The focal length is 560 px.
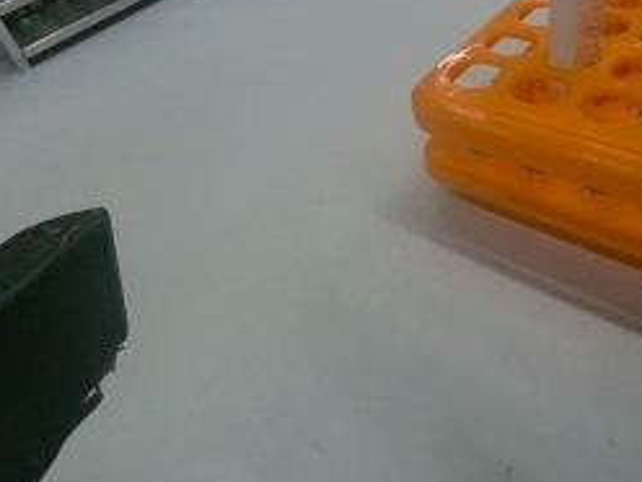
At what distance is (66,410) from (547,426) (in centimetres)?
12.0

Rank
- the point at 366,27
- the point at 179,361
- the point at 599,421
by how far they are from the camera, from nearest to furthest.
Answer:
the point at 599,421
the point at 179,361
the point at 366,27

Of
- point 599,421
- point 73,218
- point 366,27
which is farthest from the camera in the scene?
point 366,27

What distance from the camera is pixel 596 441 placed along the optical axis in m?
0.14

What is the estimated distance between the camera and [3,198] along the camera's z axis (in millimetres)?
282

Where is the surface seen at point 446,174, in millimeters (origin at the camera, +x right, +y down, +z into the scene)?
(45, -23, 197)

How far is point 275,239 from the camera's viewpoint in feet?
0.72

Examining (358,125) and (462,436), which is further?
(358,125)

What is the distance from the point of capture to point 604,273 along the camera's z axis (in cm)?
17.5

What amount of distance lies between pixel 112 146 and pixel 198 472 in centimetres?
19.1

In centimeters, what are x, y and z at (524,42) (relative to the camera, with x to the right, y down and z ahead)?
(7.2, -7.1, 19.4)

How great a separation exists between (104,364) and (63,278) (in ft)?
0.05

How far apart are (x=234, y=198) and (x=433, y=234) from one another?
0.09 meters

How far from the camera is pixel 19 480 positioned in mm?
66

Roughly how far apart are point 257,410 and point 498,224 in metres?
0.10

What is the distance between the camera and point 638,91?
15.6cm

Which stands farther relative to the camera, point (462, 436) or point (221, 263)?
point (221, 263)

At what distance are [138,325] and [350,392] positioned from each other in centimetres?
8.4

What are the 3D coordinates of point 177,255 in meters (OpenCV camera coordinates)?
(-0.056, 0.006, 0.226)

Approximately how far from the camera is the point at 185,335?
0.643 feet

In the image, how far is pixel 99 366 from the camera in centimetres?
8.1

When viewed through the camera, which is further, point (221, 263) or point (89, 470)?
point (221, 263)

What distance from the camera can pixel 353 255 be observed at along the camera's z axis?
8.09 inches
